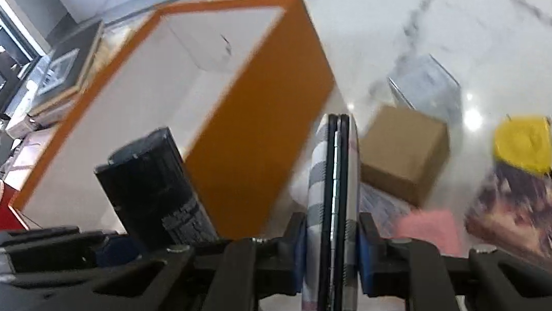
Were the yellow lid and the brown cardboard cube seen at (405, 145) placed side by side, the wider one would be the brown cardboard cube.
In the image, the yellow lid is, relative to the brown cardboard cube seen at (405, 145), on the right.
